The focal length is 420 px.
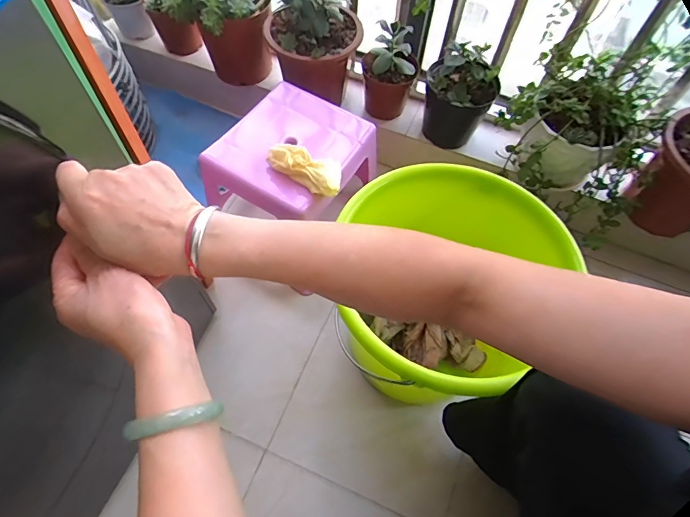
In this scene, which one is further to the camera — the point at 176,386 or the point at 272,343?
the point at 272,343

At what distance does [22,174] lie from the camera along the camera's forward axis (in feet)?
0.991

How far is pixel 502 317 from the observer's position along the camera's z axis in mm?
311

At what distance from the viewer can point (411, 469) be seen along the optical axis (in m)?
0.678

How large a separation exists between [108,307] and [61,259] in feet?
0.226

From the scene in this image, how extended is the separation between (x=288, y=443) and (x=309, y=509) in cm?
10.2

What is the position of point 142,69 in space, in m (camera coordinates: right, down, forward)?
(-0.464, -0.433, 0.968)

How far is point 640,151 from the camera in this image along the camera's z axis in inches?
30.43

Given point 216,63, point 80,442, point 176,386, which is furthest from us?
point 216,63

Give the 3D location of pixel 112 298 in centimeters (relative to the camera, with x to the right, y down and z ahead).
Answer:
(-16.8, 2.9, 30.5)

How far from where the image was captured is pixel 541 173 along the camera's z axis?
78.7 centimetres

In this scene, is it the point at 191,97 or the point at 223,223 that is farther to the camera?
the point at 191,97

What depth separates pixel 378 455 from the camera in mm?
687

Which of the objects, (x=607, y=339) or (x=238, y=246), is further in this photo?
(x=238, y=246)

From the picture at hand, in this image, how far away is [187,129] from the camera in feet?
3.300

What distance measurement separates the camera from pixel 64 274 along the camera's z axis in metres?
0.326

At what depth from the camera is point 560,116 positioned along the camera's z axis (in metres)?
0.726

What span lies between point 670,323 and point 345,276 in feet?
0.688

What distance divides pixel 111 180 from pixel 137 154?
8.15 inches

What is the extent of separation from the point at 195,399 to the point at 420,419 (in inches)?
19.02

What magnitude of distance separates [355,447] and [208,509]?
0.464 m

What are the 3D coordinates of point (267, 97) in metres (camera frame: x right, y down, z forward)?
(-0.147, -0.305, 0.800)

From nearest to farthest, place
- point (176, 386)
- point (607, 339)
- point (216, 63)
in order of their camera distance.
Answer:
point (607, 339), point (176, 386), point (216, 63)
